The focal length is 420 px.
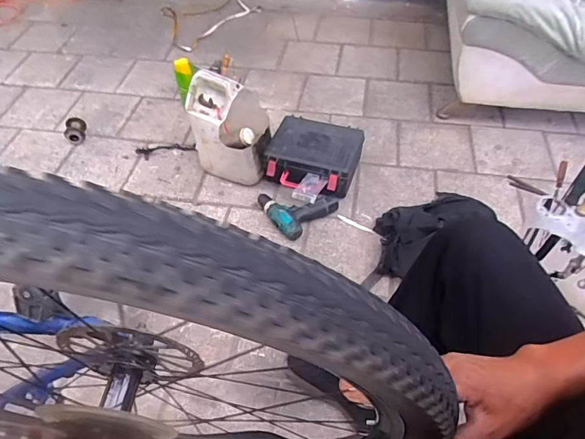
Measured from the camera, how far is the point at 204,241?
0.643 ft

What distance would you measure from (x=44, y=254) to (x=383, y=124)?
145.3 centimetres

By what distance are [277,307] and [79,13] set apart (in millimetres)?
2295

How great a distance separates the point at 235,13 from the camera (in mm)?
2001

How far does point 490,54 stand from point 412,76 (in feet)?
1.505

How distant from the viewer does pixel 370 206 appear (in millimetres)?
1280

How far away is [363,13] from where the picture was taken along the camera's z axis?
1991 millimetres

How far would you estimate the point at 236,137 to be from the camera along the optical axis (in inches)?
53.22

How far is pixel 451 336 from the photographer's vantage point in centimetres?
65.8

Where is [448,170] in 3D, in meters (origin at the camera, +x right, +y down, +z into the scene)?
(0.508, -0.161, 1.375)

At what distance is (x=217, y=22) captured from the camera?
201.1cm

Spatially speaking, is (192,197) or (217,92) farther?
(192,197)

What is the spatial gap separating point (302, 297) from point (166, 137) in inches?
55.65

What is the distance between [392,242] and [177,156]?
783 mm

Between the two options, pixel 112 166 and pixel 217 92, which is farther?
pixel 112 166

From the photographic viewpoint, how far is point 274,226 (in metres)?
1.243

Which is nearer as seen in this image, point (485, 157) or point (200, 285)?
point (200, 285)

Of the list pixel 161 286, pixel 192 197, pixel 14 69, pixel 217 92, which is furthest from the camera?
pixel 14 69

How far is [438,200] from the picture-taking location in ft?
4.169

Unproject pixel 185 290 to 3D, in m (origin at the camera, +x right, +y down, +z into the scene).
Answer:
(-0.048, 0.031, 0.188)

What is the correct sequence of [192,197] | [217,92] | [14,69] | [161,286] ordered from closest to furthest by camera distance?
[161,286]
[217,92]
[192,197]
[14,69]

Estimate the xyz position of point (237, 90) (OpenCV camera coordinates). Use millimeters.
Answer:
(-153, -362, 1181)

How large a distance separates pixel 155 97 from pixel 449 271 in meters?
1.371
